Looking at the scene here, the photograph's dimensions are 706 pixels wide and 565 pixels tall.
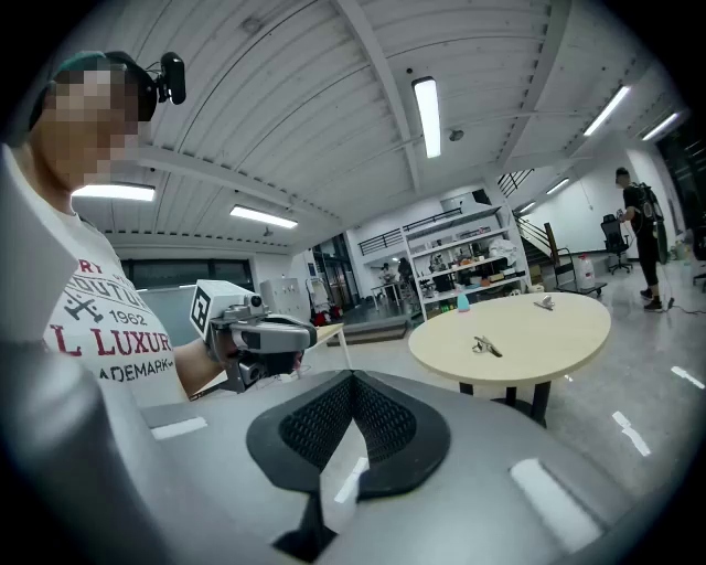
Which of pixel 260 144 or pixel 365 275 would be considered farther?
pixel 365 275

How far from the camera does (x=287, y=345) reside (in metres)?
0.168

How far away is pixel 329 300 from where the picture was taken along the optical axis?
17.133 feet

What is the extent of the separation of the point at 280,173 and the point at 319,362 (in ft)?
10.290

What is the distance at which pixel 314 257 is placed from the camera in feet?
16.984

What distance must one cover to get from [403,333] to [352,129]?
3.297 metres

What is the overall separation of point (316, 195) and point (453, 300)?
10.664ft

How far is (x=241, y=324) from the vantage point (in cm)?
17.8

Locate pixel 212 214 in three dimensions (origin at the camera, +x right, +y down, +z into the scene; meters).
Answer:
(-2.298, -1.106, 2.117)

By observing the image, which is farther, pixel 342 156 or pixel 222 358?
pixel 342 156

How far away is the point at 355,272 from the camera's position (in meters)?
5.810

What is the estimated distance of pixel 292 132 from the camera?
137.7cm

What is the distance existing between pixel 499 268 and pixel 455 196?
3.892 metres

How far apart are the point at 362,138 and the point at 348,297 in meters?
4.585

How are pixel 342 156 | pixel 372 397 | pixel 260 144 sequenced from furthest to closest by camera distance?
pixel 342 156
pixel 260 144
pixel 372 397

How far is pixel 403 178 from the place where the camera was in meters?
2.719

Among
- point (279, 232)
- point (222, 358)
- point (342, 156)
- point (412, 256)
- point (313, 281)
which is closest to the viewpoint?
point (222, 358)

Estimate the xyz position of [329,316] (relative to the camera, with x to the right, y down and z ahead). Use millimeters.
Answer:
(-735, 1006, 4901)

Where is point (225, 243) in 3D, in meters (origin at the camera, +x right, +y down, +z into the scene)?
(-2.781, -0.853, 3.049)

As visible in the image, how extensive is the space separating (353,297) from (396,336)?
288.3cm

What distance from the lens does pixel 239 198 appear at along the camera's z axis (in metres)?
2.049

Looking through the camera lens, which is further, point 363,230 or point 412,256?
point 363,230

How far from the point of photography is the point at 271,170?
5.973 ft
